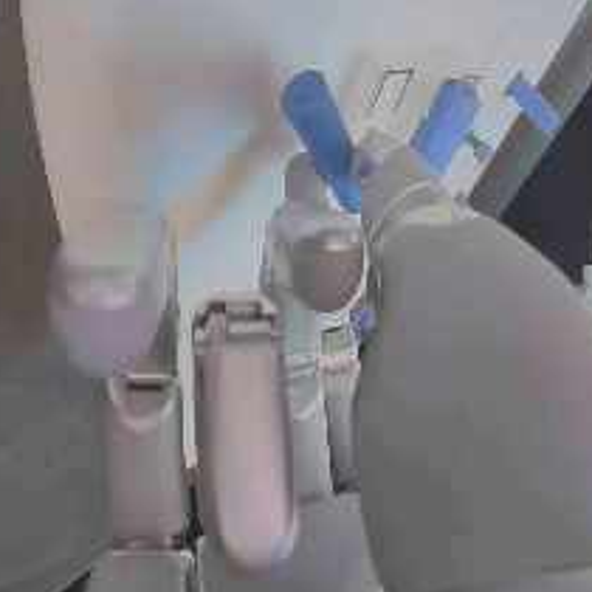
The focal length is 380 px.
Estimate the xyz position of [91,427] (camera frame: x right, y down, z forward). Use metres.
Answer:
(-0.118, 0.059, 0.203)

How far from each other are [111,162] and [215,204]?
0.048m

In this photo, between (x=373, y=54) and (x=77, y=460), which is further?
(x=77, y=460)

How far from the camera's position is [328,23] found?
11.5cm

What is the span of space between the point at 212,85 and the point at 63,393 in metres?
0.133

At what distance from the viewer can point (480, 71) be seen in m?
0.199

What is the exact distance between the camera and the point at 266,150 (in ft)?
0.465

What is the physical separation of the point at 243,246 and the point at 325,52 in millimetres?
81

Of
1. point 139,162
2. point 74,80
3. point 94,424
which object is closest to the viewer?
point 74,80

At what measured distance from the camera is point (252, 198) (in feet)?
0.513

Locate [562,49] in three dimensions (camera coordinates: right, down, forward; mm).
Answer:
(246, -192, 270)

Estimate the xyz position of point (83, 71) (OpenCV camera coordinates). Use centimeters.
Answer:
(-5.3, -4.1, 8.0)

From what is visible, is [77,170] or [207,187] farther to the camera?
[207,187]

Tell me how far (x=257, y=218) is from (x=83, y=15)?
0.105m

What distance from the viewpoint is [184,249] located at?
151 mm

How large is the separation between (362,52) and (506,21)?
0.392 ft

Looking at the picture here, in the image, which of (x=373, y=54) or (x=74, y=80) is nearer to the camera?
(x=74, y=80)

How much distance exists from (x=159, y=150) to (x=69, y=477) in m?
0.199

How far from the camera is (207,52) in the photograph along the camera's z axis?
0.321 ft

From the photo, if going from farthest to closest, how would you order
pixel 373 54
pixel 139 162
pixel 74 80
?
pixel 373 54 > pixel 139 162 > pixel 74 80

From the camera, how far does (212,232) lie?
15.5 centimetres

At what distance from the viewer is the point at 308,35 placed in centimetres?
11.4

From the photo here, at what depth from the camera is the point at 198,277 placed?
0.561 ft
